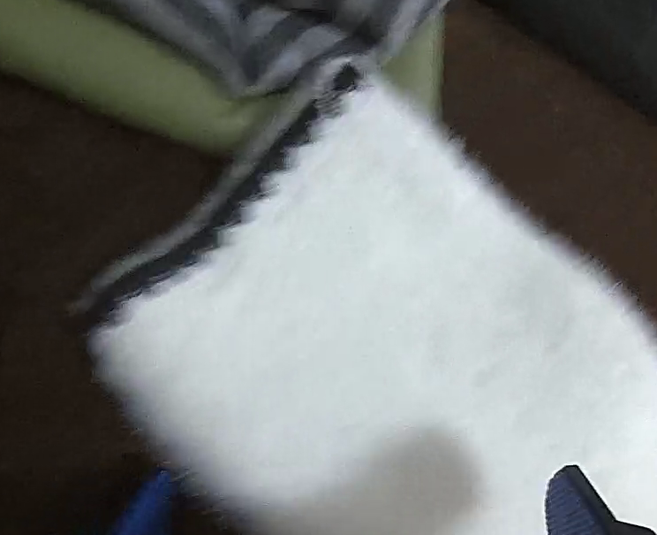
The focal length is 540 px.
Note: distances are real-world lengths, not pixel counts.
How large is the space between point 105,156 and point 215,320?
2.34 inches

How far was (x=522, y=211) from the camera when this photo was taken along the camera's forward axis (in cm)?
21.2

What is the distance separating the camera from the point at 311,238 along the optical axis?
5.06 inches

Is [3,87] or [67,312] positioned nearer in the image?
[67,312]

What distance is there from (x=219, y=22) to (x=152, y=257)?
0.07m

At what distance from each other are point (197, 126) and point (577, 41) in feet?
1.18

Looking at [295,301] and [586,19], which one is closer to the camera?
[295,301]

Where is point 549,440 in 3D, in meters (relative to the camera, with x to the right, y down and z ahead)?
(0.056, 0.043, 0.124)

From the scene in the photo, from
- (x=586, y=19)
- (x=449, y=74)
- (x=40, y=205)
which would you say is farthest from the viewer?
(x=586, y=19)

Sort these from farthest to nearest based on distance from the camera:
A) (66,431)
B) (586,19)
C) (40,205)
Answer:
(586,19), (40,205), (66,431)

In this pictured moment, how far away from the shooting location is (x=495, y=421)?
123mm

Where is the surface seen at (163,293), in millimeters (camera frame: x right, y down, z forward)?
(-36, 5, 115)

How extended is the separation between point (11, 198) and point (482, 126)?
201mm

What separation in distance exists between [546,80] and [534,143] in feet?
0.32

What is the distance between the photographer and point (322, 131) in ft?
0.45

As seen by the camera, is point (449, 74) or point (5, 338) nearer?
point (5, 338)

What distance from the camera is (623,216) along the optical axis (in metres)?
0.25

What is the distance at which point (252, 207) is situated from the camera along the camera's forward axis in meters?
0.13

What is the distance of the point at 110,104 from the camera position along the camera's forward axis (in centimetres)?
13.6

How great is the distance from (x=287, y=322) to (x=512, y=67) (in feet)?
0.87

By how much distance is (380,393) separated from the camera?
11.8cm

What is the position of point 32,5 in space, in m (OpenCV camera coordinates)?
(-0.084, -0.076, 0.125)

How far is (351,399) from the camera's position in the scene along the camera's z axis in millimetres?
115
